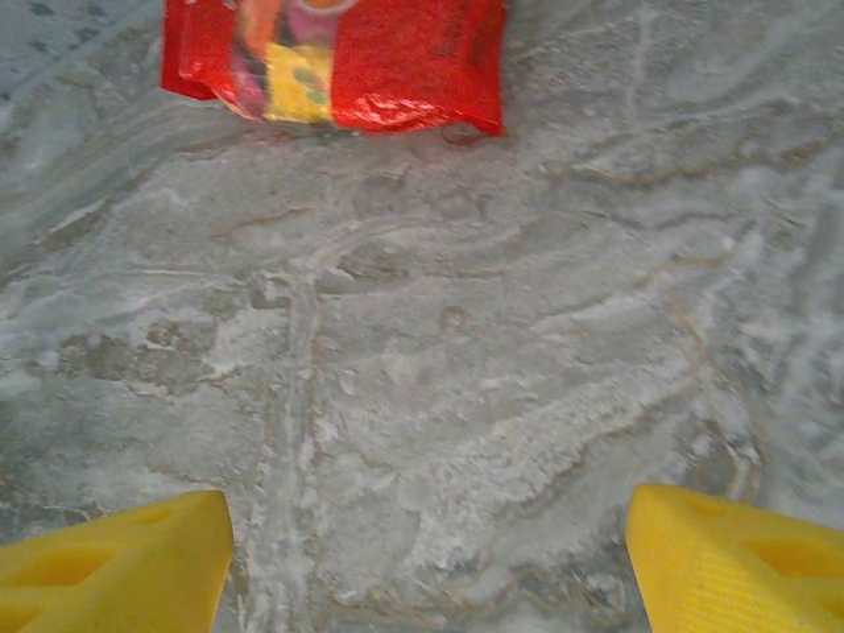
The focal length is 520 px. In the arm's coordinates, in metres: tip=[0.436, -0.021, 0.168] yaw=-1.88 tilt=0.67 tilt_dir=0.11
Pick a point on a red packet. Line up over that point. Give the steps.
Red packet: pixel (343, 53)
Going straight down, the gripper lands at: (528, 445)
Gap right in the picture ≈ -0.063 m
Gap up in the picture ≈ 0.169 m
Picture right, in the arm's axes = (cos(yaw), sin(yaw)) = (cos(-1.88), sin(-1.88)) = (-0.304, -0.953)
Picture up, in the arm's axes = (-sin(yaw), cos(yaw)) = (0.953, -0.304)
Move = gap right * picture right + gap up * picture up = -0.063 * (-0.304, -0.953) + 0.169 * (0.953, -0.304) = (0.180, 0.009) m
Target = tip + move = (0.436, -0.021) + (0.180, 0.009) = (0.616, -0.012) m
Length of the move = sqrt(0.180^2 + 0.009^2) = 0.180 m
Lined up to begin with (within 0.02 m)? 0.180 >= 0.02, so no
